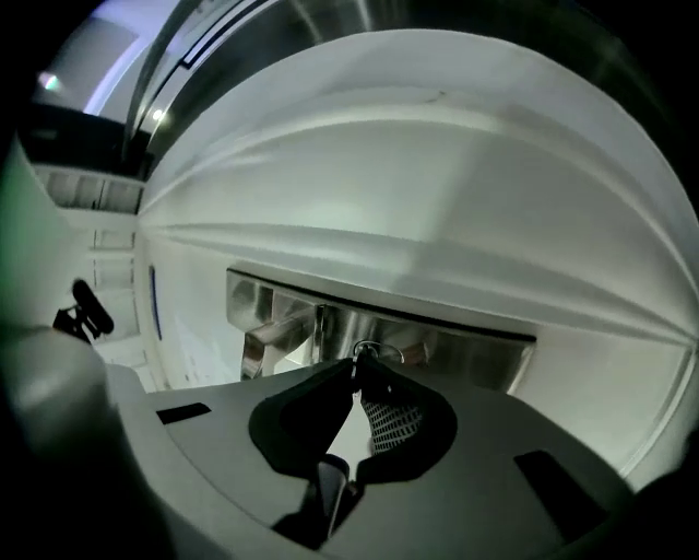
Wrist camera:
Operator: Could you estimate how far the key at pixel (x=376, y=351) is from the camera?
Robot: Around 0.117 m
Operator: Could you estimate how far the surface at (x=354, y=218) is from the camera?
Robot: Around 0.090 m
Operator: Could you estimate how far the surface at (x=401, y=208) is from the camera?
Robot: Around 0.079 m
Operator: Could you estimate how far the surface at (x=375, y=292) is from the camera?
Robot: Around 0.125 m
Operator: Could you estimate how far the surface at (x=375, y=222) is from the camera?
Robot: Around 0.086 m
Operator: Could you estimate how far the surface at (x=342, y=339) is from the camera?
Robot: Around 0.126 m
